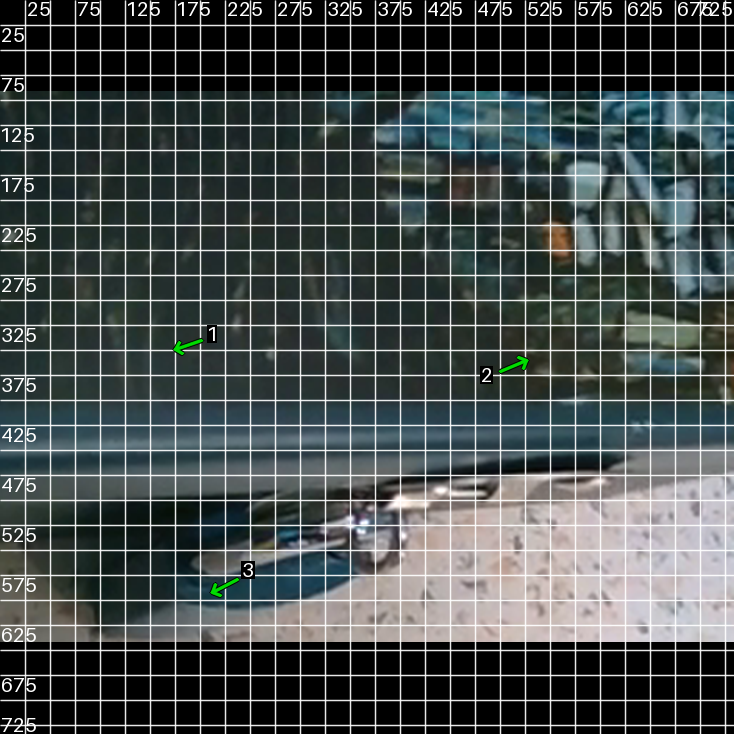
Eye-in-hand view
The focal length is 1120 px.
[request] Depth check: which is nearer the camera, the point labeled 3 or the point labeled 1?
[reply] The point labeled 1
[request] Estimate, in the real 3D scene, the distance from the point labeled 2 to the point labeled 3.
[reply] 5.1 cm
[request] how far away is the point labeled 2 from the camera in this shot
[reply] 7.5 cm
